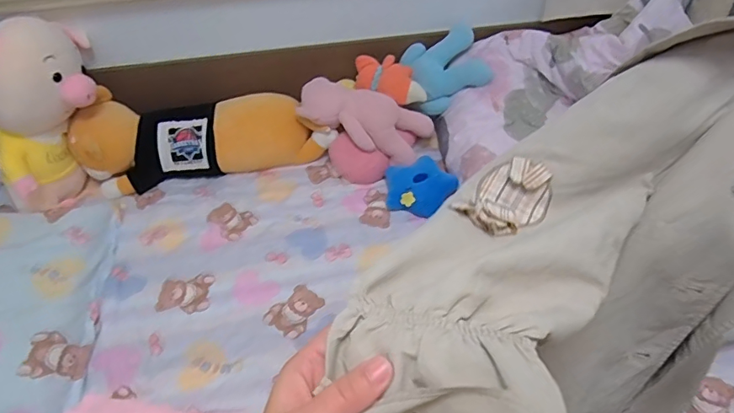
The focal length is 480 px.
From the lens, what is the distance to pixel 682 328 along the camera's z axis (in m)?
0.441

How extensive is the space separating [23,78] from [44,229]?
0.332m

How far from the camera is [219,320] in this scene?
103.5 cm

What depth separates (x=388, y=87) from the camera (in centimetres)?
127.8

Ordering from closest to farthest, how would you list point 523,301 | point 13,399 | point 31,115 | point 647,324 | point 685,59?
point 523,301 < point 685,59 < point 647,324 < point 13,399 < point 31,115

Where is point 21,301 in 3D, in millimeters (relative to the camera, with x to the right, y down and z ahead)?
(-710, 195, 976)

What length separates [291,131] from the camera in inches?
49.83

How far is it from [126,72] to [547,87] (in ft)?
3.580

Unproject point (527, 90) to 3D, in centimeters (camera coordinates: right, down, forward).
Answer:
(42.2, -30.5, 125.2)

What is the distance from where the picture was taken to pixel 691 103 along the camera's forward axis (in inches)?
14.65

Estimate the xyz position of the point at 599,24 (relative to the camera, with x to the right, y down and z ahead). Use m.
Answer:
(0.636, -0.498, 1.298)

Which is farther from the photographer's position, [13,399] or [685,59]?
[13,399]

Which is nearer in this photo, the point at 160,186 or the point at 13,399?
the point at 13,399

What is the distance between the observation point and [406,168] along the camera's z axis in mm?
1244

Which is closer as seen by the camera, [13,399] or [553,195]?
[553,195]

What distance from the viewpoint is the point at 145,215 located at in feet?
3.934

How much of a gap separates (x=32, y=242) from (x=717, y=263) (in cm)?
123.0

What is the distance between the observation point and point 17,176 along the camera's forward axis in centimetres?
110.5

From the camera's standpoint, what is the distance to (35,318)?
967mm

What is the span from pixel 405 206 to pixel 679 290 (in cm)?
79.0

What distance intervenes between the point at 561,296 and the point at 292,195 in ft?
3.168

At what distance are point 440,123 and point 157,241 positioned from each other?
0.801m

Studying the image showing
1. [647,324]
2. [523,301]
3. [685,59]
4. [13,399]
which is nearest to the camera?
[523,301]
